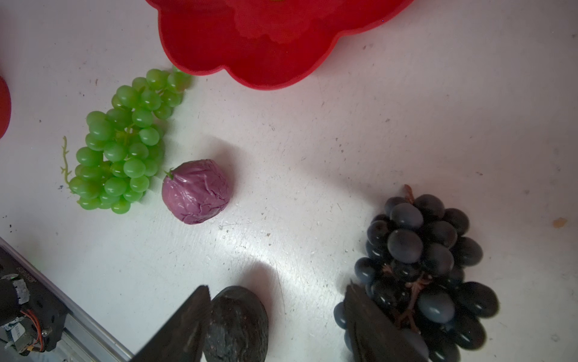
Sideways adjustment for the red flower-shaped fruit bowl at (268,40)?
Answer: left: 0.6 in
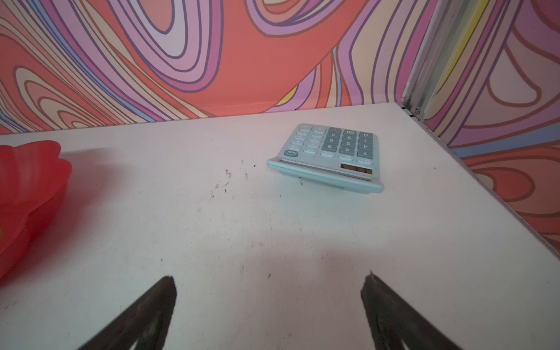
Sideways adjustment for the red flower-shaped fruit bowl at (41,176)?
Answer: left: 11.3 in
